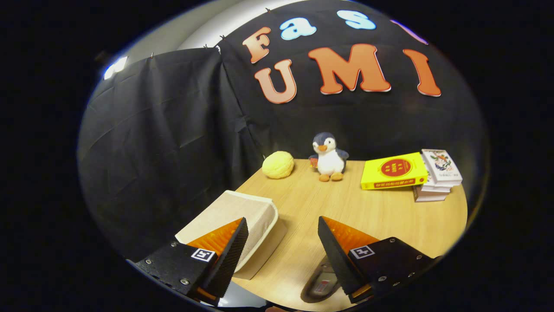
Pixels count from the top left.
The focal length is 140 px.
### I'd like to know the width of the pale yellow round plush @ (x=278, y=165). Answer in inches. Return JSON.
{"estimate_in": 6.2}

### Quick check: how far is the penguin plush @ (x=331, y=156) from the pale yellow round plush @ (x=278, y=165)? Answer in inches. Return JSON.
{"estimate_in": 10.0}

### What is the depth value of the penguin plush @ (x=331, y=156)? Answer in inches. Return JSON.
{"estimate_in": 22.7}

### Tell me the distance from the viewpoint to the pale yellow round plush @ (x=278, y=165). Answer in inches. Return JSON.
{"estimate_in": 26.7}

